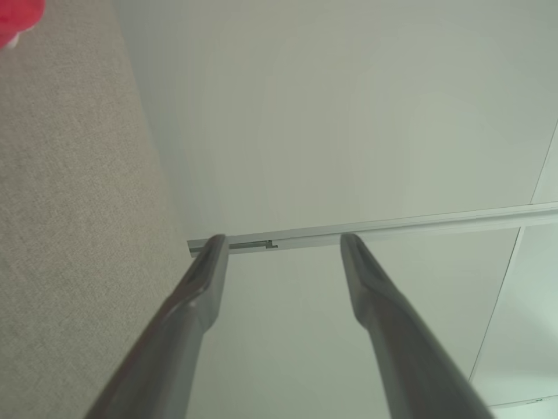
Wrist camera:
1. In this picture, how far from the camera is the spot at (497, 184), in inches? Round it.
30 in
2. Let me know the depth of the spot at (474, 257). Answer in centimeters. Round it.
88 cm
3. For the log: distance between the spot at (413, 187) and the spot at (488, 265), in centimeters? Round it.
43 cm
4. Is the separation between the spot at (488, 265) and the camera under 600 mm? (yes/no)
No
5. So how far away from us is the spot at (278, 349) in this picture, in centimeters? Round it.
102 cm
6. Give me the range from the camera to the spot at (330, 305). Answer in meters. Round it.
0.94 m
